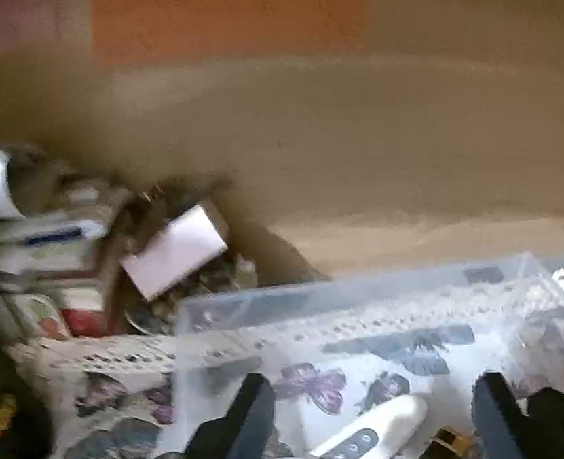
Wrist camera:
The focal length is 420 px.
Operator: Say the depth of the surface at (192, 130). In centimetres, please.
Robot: 31.6 centimetres
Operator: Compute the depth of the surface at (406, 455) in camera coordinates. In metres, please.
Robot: 0.223 metres
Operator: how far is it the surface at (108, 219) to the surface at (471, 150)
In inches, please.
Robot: 11.9 inches
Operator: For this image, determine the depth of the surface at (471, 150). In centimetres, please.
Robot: 34.5 centimetres
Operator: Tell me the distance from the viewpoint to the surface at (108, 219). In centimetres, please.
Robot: 24.8 centimetres
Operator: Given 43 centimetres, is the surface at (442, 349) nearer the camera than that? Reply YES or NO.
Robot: YES
